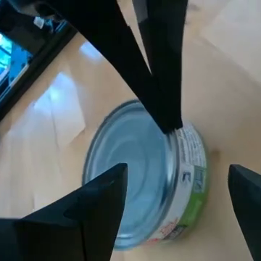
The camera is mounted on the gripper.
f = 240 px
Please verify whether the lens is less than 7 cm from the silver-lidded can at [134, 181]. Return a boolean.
False
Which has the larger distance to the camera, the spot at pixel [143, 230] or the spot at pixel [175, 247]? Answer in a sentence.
My answer is the spot at pixel [175, 247].
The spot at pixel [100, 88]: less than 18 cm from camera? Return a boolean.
False
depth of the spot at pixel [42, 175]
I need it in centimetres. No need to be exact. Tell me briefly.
27 cm.
